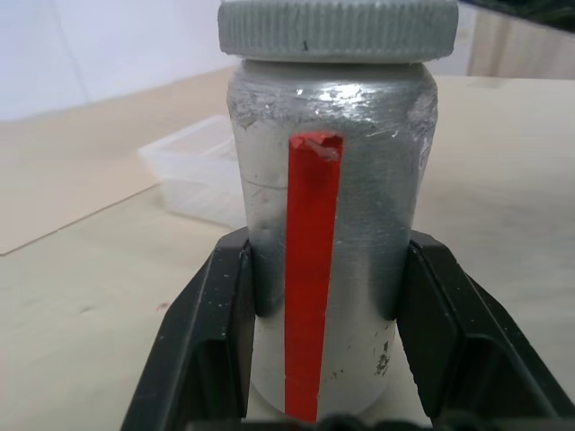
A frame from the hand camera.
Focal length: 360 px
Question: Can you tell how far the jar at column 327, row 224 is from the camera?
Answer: 6.3 centimetres

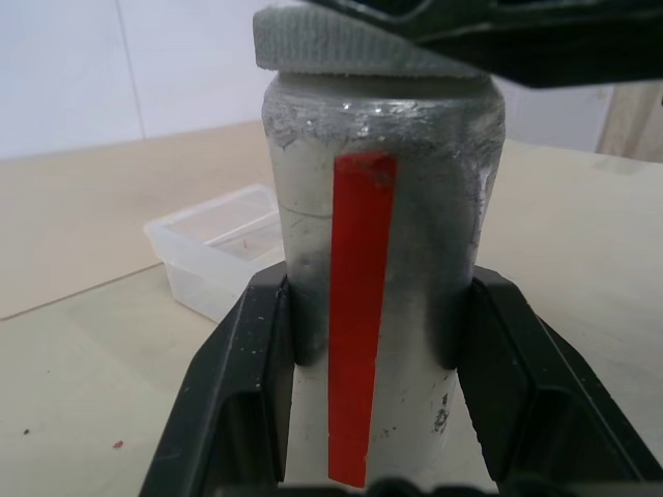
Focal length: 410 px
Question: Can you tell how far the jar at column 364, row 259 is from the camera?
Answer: 6.5 centimetres

